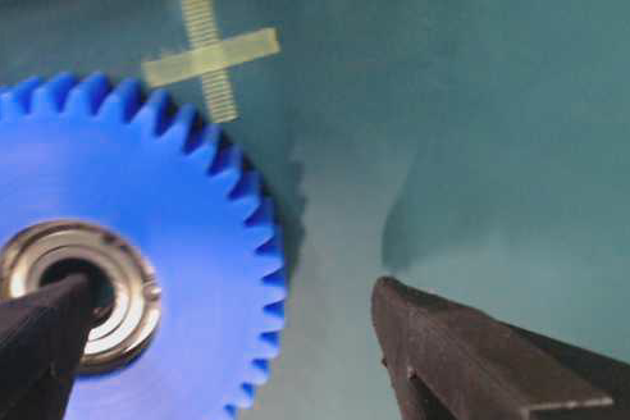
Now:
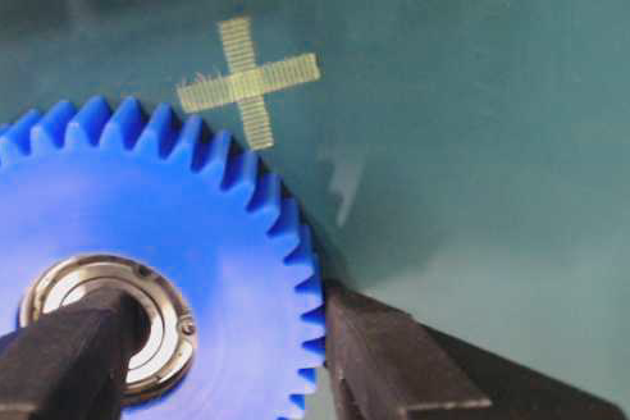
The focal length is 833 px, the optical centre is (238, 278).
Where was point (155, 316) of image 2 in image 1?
[121, 284]
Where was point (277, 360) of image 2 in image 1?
[239, 326]
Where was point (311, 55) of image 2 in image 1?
[270, 30]
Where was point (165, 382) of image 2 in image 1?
[131, 350]
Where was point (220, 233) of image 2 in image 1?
[185, 195]
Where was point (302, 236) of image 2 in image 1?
[263, 203]
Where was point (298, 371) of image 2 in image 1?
[261, 336]
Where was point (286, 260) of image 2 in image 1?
[246, 223]
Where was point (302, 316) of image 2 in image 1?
[263, 279]
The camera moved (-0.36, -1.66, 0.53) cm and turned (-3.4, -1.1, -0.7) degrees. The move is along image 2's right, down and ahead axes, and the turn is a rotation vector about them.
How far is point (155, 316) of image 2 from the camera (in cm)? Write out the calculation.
Same point in image 1: (121, 284)
Lens distortion: small
Corrected for the turn = (121, 284) rotated by (3.4, 1.1, 0.7) degrees = (137, 233)
Disparity in y = 233 − 316 = -83 px
Pixels from centre = 233 − 278 = -45 px
Depth = (focal length × move down − pixels from centre × move ahead) ÷ disparity = (833 × (-1.66) − (-45) × 0.53) ÷ (-83) = (-1382.78 − (-23.85)) ÷ (-83) = -1358.93 ÷ (-83) = 16.4 cm
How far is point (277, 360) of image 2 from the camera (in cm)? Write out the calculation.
Same point in image 1: (239, 326)
Lens distortion: small
Corrected for the turn = (239, 326) rotated by (3.4, 1.1, 0.7) degrees = (255, 277)
Disparity in y = 277 − 360 = -83 px
Pixels from centre = 277 − 278 = -1 px
Depth = (focal length × move down − pixels from centre × move ahead) ÷ disparity = (833 × (-1.66) − (-1) × 0.53) ÷ (-83) = (-1382.78 − (-0.53)) ÷ (-83) = -1382.25 ÷ (-83) = 16.7 cm
